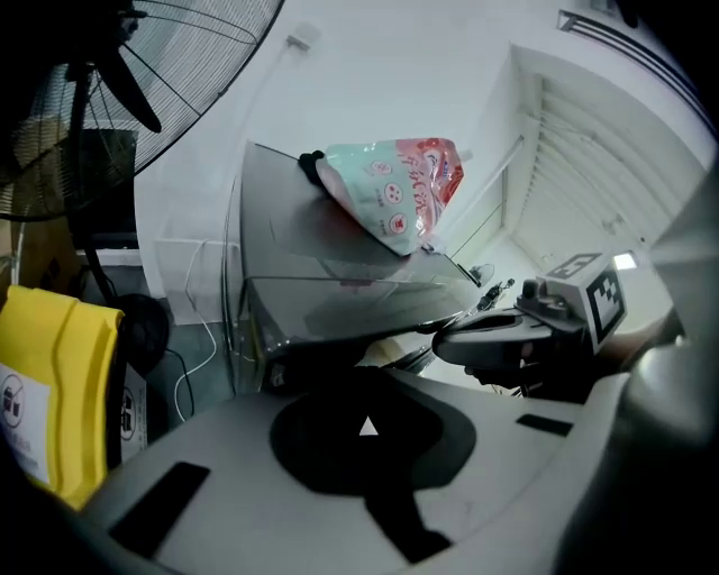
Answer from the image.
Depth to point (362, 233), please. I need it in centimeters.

18 cm.

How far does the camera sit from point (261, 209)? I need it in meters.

0.12 m.

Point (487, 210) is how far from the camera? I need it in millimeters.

2465 mm.

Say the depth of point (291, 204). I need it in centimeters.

14 cm.

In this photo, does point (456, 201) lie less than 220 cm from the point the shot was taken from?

Yes.

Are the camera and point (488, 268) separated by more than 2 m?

Yes.

